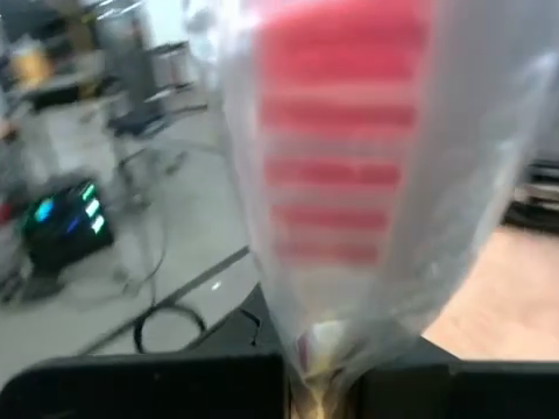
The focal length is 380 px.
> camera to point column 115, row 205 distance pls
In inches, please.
110.9 inches
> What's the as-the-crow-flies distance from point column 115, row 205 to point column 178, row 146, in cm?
162.6 centimeters
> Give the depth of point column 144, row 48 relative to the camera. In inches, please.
122.8 inches
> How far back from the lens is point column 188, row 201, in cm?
293.3 centimeters
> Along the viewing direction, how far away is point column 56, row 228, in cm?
216.9 centimeters
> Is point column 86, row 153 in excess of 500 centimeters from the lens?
nope
